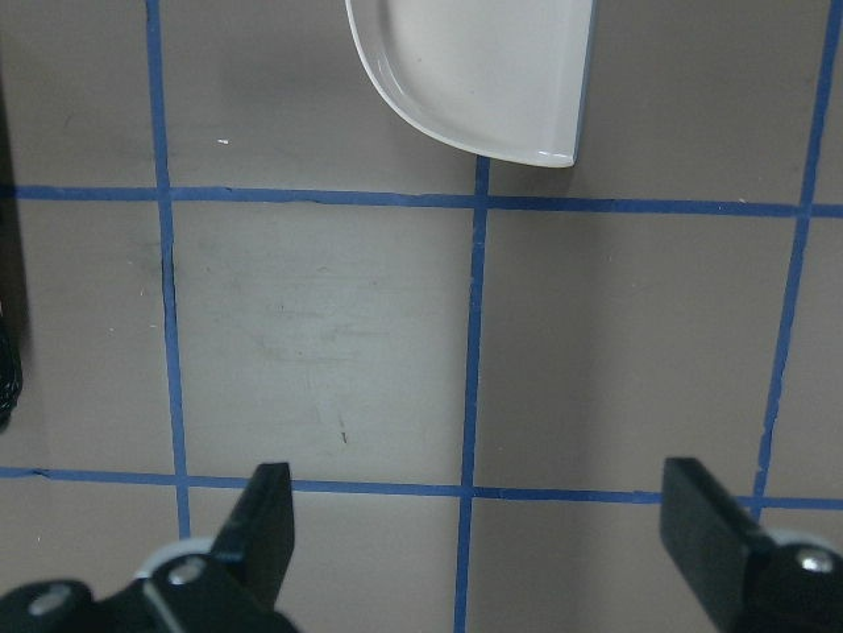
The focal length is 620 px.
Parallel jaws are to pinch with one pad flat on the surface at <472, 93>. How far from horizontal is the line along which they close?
88 deg

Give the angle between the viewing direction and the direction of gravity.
13 deg

